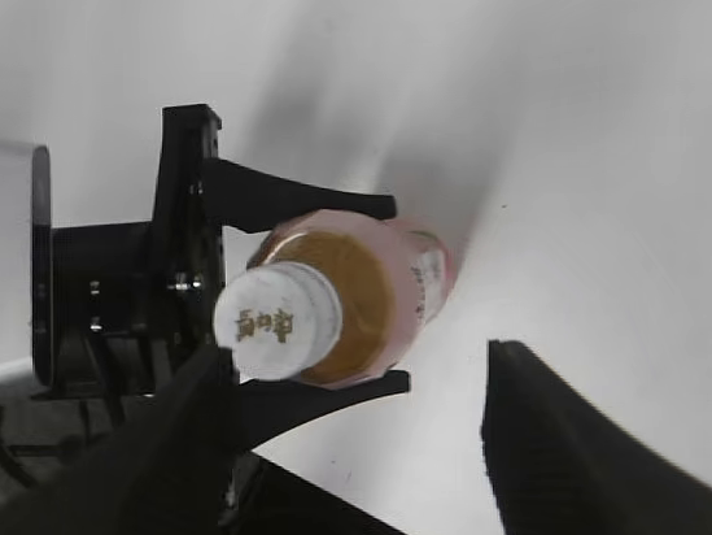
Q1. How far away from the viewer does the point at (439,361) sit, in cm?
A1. Along the camera's viewing axis, the point at (439,361) is 37.5 centimetres out.

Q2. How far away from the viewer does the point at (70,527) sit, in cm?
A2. Along the camera's viewing axis, the point at (70,527) is 6.7 centimetres out.

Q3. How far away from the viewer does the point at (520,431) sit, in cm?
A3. Along the camera's viewing axis, the point at (520,431) is 9.7 centimetres out.

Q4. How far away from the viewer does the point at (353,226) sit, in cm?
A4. Along the camera's viewing axis, the point at (353,226) is 21.2 centimetres out.

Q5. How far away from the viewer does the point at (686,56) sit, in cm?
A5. Along the camera's viewing axis, the point at (686,56) is 32.6 centimetres out.

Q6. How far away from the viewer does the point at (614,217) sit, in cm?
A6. Along the camera's viewing axis, the point at (614,217) is 34.3 centimetres out.

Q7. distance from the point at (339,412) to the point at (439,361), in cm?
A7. The direct distance between the point at (339,412) and the point at (439,361) works out to 7.1 centimetres.

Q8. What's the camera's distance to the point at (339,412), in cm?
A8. As far as I can tell, the point at (339,412) is 39.4 centimetres from the camera.

